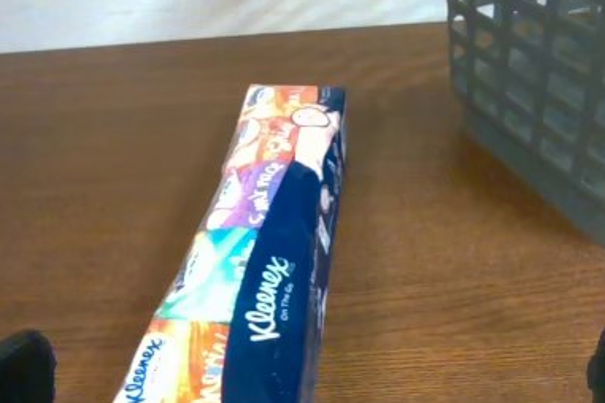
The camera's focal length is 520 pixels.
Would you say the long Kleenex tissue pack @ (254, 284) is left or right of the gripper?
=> left
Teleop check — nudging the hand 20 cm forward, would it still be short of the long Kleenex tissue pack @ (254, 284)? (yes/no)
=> no
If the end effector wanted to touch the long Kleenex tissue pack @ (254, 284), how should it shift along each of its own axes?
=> left 3.9 cm, down 7.7 cm, forward 11.9 cm
